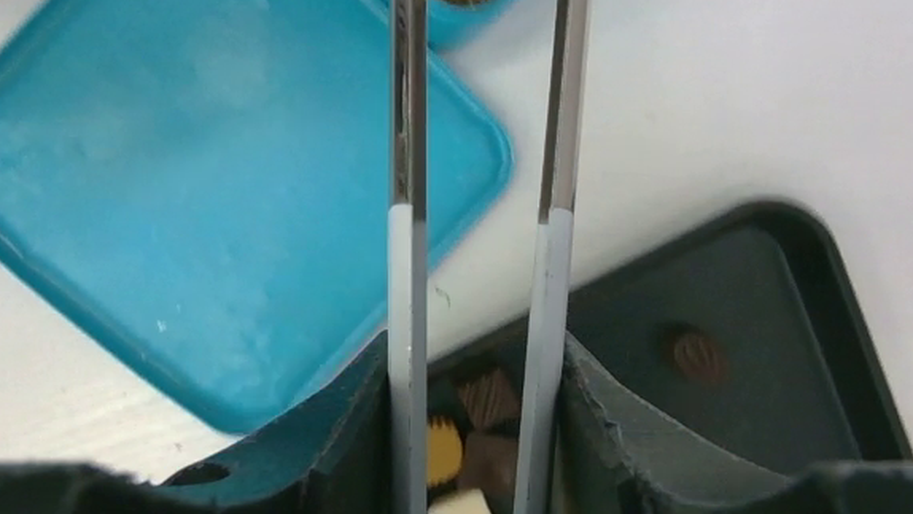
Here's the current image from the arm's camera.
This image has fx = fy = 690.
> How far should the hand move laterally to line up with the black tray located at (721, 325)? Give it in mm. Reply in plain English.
From here, 121 mm right.
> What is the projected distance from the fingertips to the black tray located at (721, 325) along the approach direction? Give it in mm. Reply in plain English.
Estimated 112 mm.
